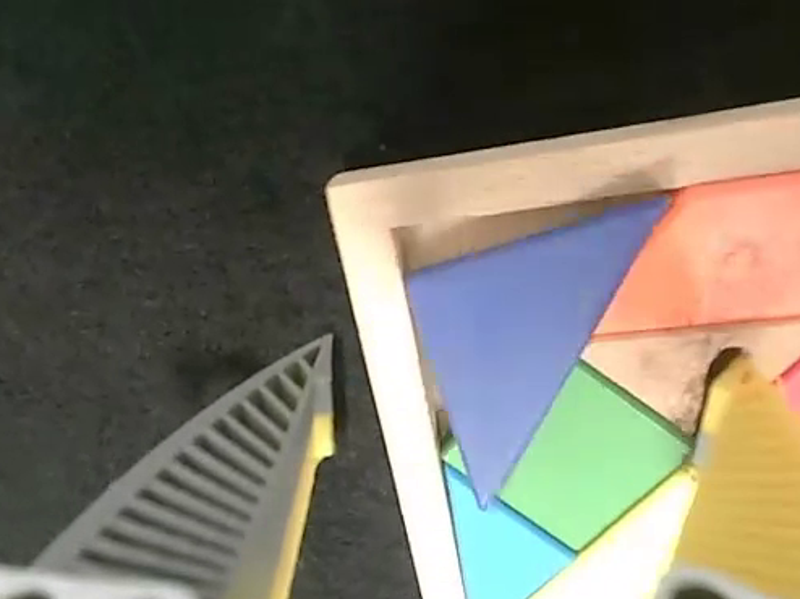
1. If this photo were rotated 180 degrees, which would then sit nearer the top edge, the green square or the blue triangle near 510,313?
The green square.
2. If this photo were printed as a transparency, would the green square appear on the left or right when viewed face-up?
Right.
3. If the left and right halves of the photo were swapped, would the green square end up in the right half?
No.
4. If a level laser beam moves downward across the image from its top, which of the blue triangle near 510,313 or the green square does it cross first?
The blue triangle.
